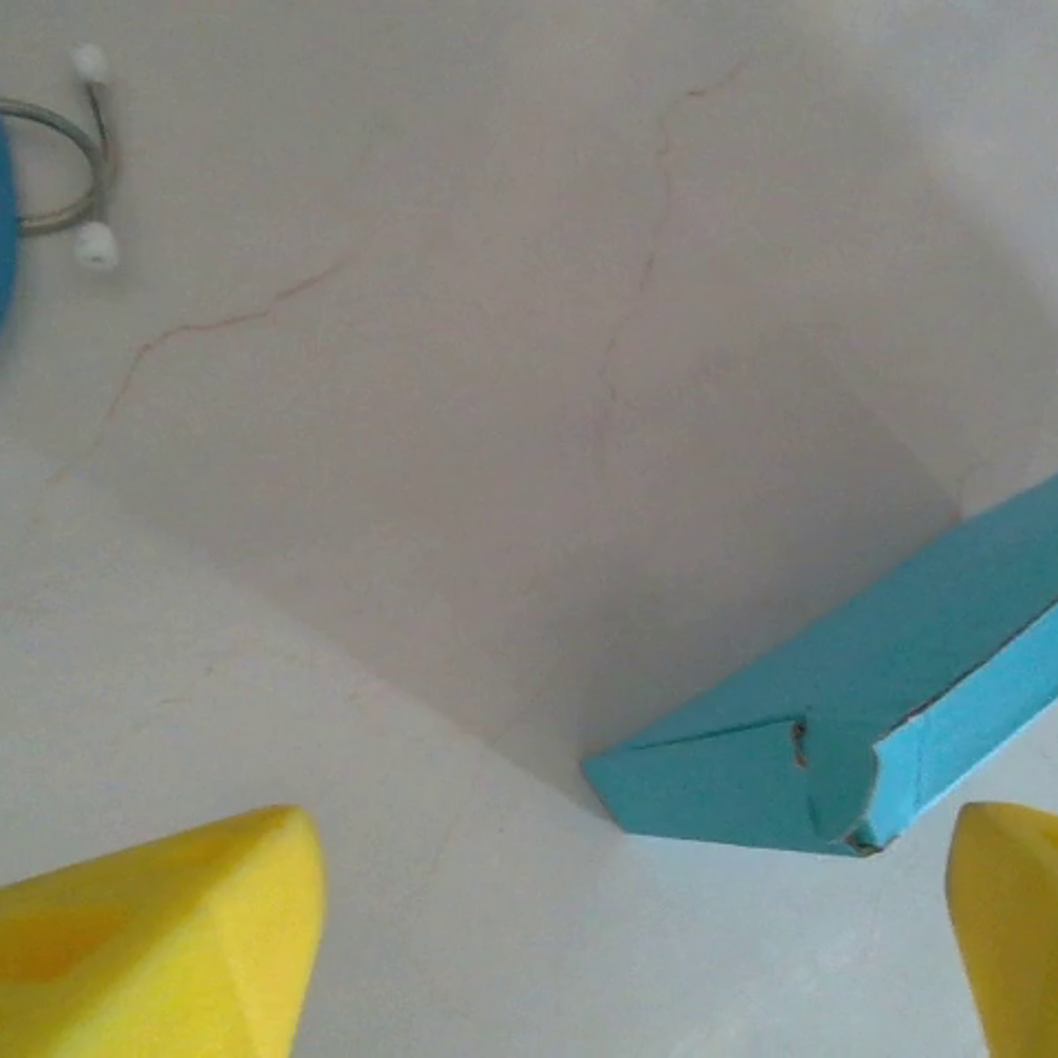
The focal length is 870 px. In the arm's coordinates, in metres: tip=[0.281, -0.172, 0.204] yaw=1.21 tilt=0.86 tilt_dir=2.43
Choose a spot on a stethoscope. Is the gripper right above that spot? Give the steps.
Stethoscope: pixel (3, 199)
Where the gripper would land: (404, 845)
Offset right in the image ≈ -0.136 m
Offset up in the image ≈ 0.185 m
Image right, in the arm's axes = (cos(yaw), sin(yaw)) = (cos(1.21), sin(1.21)) = (0.353, 0.936)
Image up, in the arm's axes = (-sin(yaw), cos(yaw)) = (-0.936, 0.353)
Move = offset right × image right + offset up × image up = -0.136 × (0.353, 0.936) + 0.185 × (-0.936, 0.353) = (-0.221, -0.062) m
Target = tip + move = (0.281, -0.172) + (-0.221, -0.062) = (0.060, -0.234) m
Length of the move = √((-0.221)² + (-0.062)²) = 0.230 m
Lined up (within 0.02 m)? 0.230 ≥ 0.02, so no
